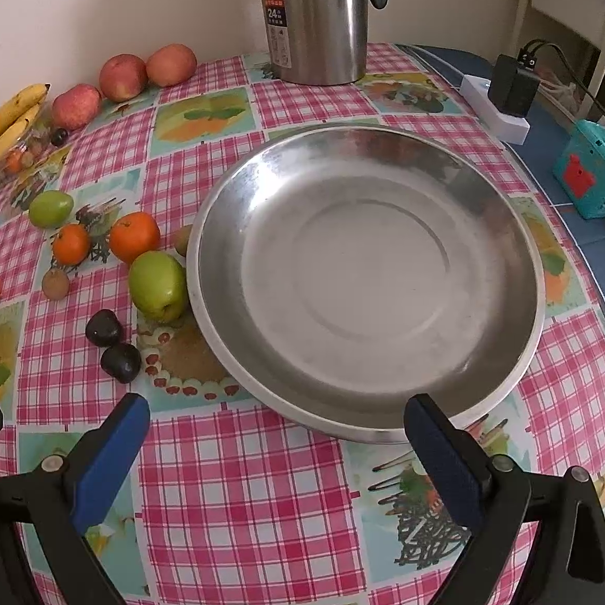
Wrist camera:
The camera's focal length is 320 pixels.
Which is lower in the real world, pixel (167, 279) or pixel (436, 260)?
pixel (436, 260)
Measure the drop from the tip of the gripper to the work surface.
4.6cm
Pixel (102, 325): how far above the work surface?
1.5cm
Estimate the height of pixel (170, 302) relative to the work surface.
2.4cm
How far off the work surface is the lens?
17.8cm
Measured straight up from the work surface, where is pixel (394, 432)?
3.0cm
